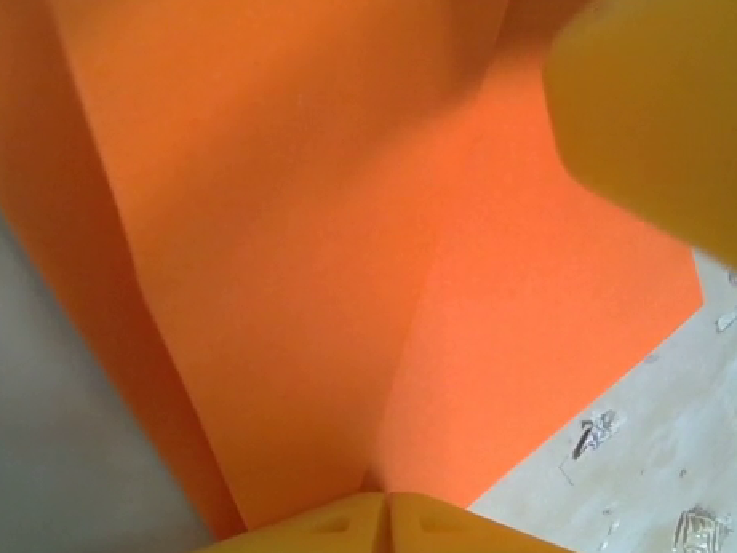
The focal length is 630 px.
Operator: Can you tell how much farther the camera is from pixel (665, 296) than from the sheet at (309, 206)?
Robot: 3.8 cm
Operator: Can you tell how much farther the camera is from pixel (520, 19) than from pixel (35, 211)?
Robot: 3.1 cm
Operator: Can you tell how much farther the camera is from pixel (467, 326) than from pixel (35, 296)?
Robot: 2.9 cm
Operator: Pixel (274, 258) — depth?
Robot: 8.1 cm
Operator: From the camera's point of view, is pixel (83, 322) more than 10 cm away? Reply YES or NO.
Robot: NO
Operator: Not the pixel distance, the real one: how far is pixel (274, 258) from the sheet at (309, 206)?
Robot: 0.8 cm
